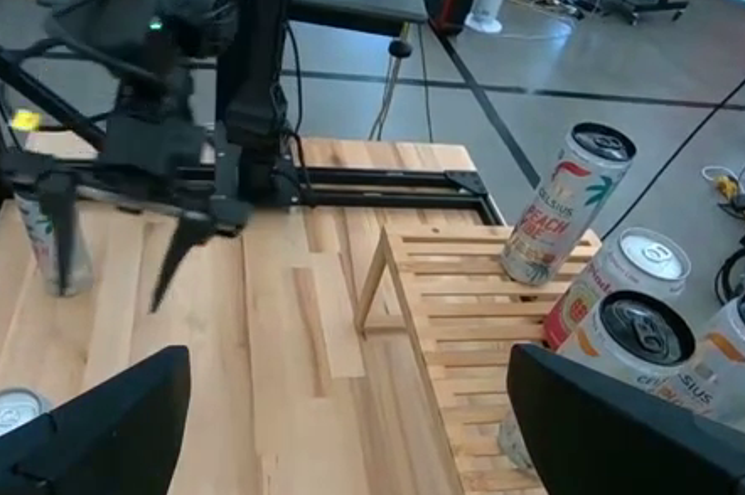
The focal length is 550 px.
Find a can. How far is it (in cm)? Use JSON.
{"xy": [599, 150], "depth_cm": 44.7}
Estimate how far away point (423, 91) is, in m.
2.94
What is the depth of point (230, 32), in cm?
44.4
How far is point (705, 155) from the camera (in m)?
2.86
